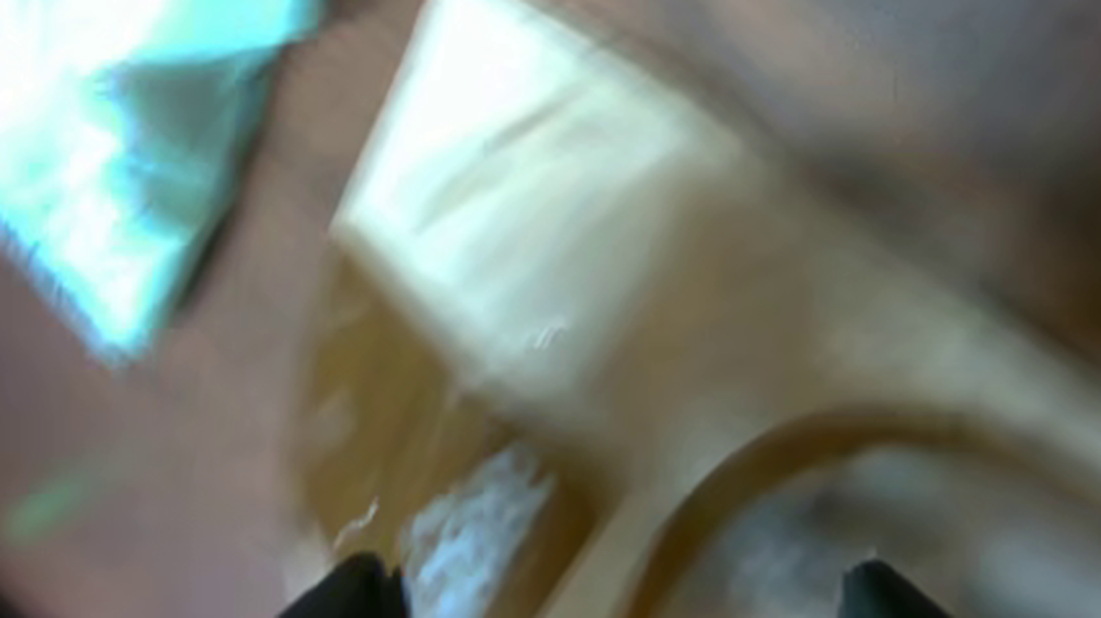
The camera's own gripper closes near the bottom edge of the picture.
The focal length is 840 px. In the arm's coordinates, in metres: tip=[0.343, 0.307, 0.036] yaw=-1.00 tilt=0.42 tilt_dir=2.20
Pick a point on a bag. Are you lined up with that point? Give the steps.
Bag: at (675, 350)
Going straight down, the gripper lands at: (715, 476)
Error right in the picture ≈ -0.009 m
Error up in the picture ≈ 0.014 m
Picture right, in the arm's axes = (cos(yaw), sin(yaw)) = (cos(-1.00), sin(-1.00)) = (0.540, -0.841)
Picture up, in the arm's axes = (-sin(yaw), cos(yaw)) = (0.841, 0.540)
Move = error right × picture right + error up × picture up = -0.009 × (0.540, -0.841) + 0.014 × (0.841, 0.540) = (0.007, 0.015) m
New position = tip + move = (0.343, 0.307) + (0.007, 0.015) = (0.350, 0.322) m
Length of the move = √(0.007² + 0.015²) = 0.017 m
Lined up (within 0.02 m)? 0.017 < 0.02, so yes
